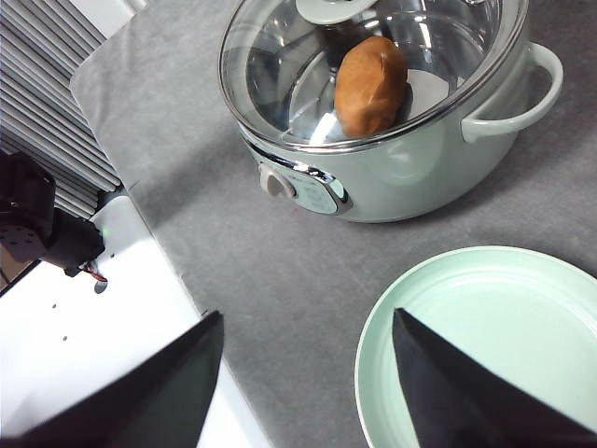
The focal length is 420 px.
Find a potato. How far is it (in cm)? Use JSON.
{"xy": [371, 74], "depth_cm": 34.6}
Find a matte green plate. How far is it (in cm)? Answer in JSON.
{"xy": [517, 308], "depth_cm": 32.2}
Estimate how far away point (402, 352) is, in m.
0.11
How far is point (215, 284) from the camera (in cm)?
44.1
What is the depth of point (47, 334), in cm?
50.1
